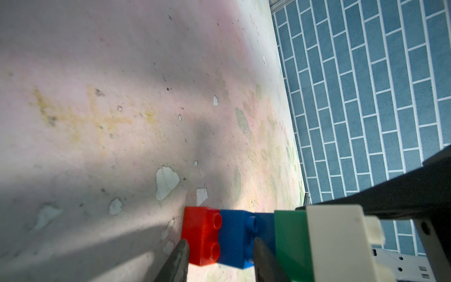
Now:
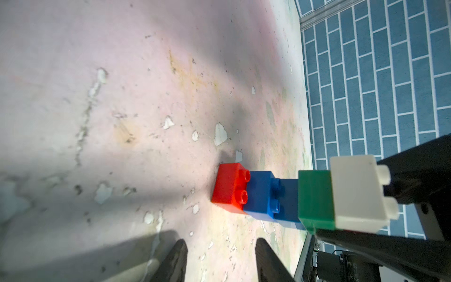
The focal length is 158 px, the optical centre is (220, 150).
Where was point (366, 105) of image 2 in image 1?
[344, 86]
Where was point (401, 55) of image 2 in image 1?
[374, 31]
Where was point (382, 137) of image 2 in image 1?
[363, 117]
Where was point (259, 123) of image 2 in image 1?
[228, 139]
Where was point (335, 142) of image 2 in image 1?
[318, 127]
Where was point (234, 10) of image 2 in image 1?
[173, 1]
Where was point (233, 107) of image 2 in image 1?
[186, 135]
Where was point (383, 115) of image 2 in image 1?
[362, 95]
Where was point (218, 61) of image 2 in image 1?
[152, 79]
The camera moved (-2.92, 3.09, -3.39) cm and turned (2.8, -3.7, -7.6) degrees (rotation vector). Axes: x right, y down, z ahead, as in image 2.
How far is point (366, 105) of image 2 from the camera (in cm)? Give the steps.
Same point in image 1: (344, 86)
Lens distortion: small
Corrected for the turn = (344, 86) rotated by (-2.8, 3.7, 7.6) degrees = (366, 110)
Parallax in y = 110 − 105 = 5 px, too small to triangulate
Depth by eye ≈ 56.8 cm
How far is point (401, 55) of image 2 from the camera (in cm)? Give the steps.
Same point in image 1: (374, 31)
Lens distortion: small, but non-square pixels can throw off triangulation
Depth by eye ≈ 51.0 cm
